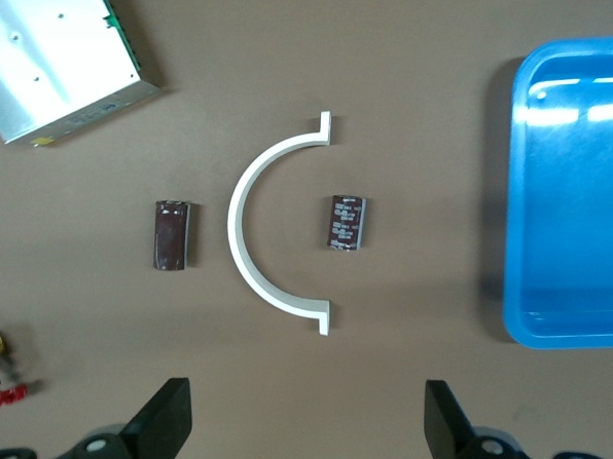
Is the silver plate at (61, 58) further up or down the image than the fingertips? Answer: up
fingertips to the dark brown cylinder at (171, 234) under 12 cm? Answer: nope
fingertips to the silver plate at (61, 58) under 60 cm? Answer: yep
